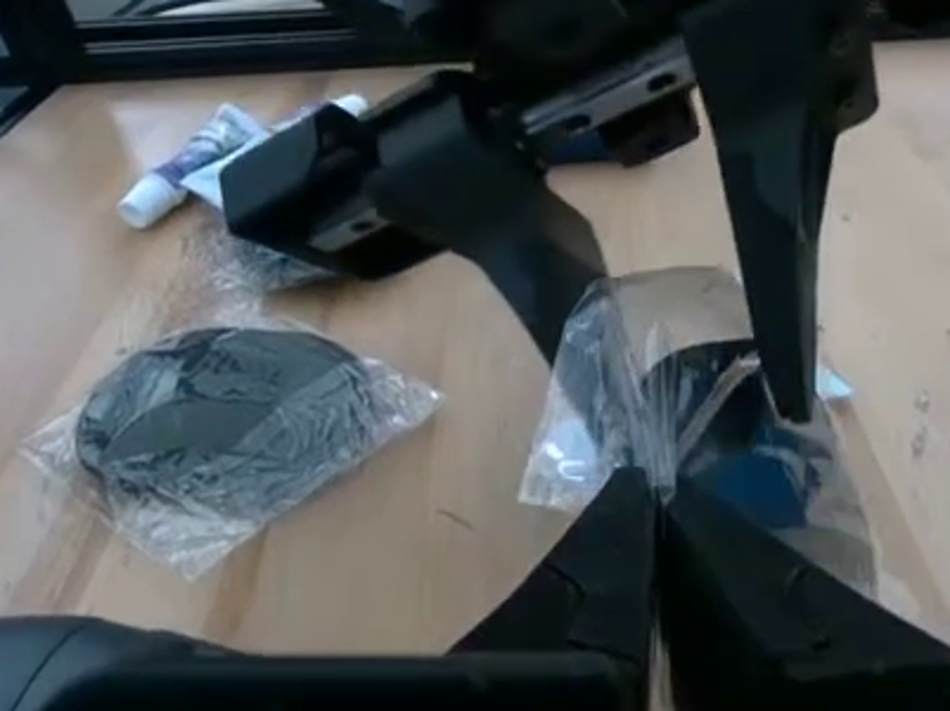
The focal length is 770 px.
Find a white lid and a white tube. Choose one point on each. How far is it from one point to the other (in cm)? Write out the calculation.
White lid: at (152, 197), depth ≈ 35.3 cm
White tube: at (230, 129), depth ≈ 39.0 cm
Offset across the image ≈ 4.7 cm
Depth offset = 39.0 - 35.3 = 3.7 cm
Total distance = √(offset across the image² + depth offset²) = √(4.7² + 3.7²) = 6.0 cm
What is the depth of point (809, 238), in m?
0.143
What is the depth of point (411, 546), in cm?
21.7
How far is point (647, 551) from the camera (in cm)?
7.9
